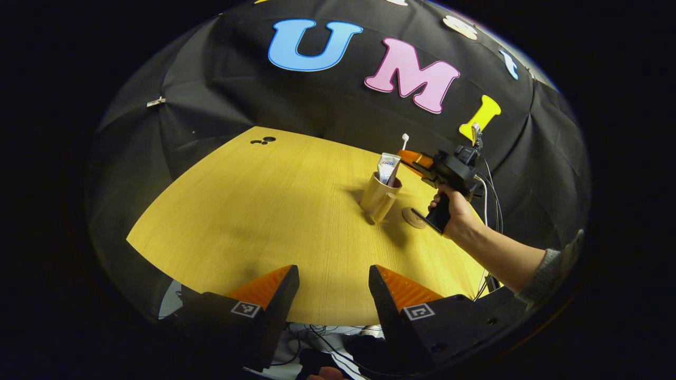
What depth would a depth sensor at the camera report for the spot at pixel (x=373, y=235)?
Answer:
36.5 centimetres.
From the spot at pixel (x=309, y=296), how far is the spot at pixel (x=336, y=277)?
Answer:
approx 6.2 centimetres
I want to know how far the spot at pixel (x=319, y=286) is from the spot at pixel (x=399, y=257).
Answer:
Approximately 18.9 centimetres.
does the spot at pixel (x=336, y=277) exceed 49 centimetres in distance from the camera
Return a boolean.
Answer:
False
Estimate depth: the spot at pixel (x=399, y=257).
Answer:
I'd estimate 32.8 centimetres.
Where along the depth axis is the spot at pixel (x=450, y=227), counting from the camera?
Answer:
23.4 centimetres, roughly.
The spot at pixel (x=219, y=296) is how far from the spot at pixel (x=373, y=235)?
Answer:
The distance is about 33.8 centimetres.
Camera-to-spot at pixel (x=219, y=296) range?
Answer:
About 6.6 centimetres from the camera.
